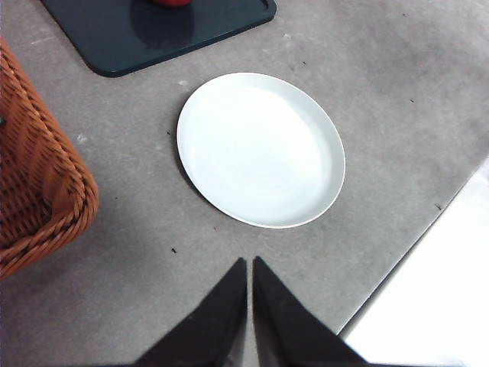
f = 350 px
To slide the brown wicker basket seen at (x=48, y=187) toward the centre of the photo, which side of it should you push on, right or left? Left
If the brown wicker basket seen at (x=48, y=187) were pushed directly toward the centre of the photo, which way would it move in the image, right or left? Right
